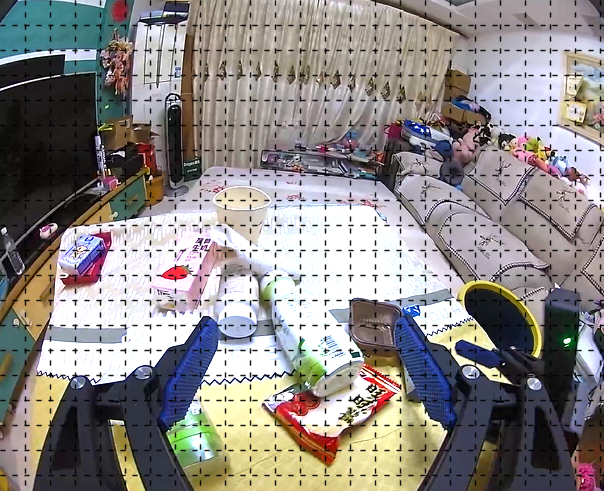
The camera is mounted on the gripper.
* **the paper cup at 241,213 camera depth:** 32.7 cm
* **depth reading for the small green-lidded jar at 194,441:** 12.1 cm
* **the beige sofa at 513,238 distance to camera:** 118.2 cm
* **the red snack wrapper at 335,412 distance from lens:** 18.0 cm
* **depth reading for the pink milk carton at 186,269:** 27.8 cm
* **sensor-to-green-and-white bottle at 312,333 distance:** 21.0 cm
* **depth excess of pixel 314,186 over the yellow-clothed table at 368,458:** 198.6 cm
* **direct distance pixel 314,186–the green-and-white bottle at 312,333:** 202.1 cm
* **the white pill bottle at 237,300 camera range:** 24.7 cm
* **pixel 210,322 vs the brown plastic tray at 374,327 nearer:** Pixel 210,322
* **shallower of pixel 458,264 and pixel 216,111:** Pixel 458,264
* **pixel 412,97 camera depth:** 237.5 cm
